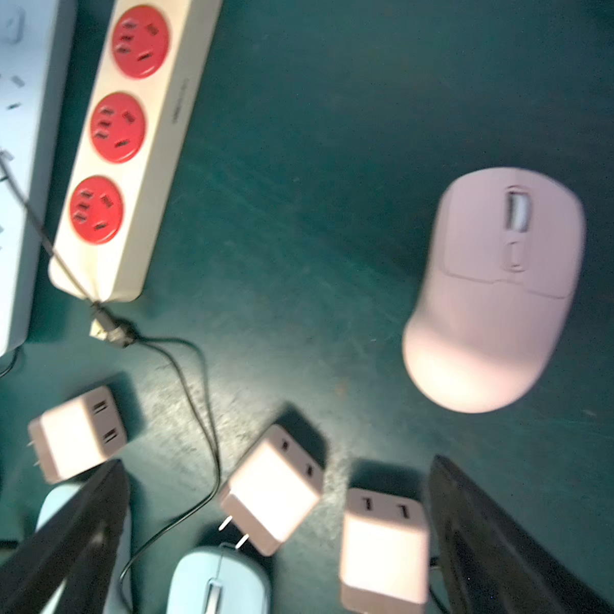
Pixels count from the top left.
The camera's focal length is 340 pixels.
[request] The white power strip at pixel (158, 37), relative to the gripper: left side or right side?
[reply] It's left for the white power strip at pixel (158, 37).
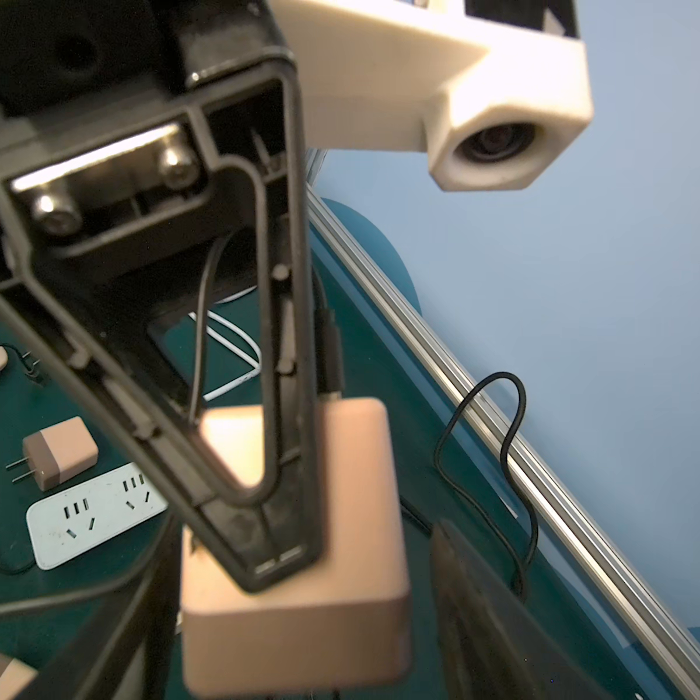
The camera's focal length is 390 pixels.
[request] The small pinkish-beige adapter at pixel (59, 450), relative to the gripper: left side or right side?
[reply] It's left for the small pinkish-beige adapter at pixel (59, 450).
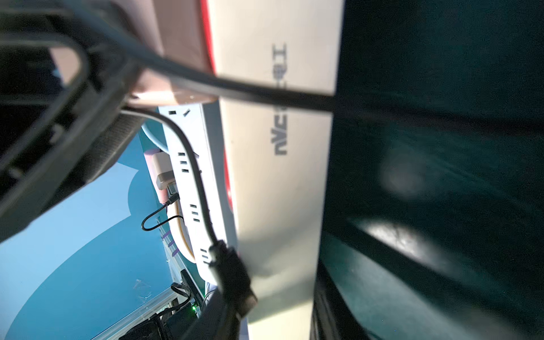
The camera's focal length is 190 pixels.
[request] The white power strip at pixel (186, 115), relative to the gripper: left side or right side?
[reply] It's left for the white power strip at pixel (186, 115).
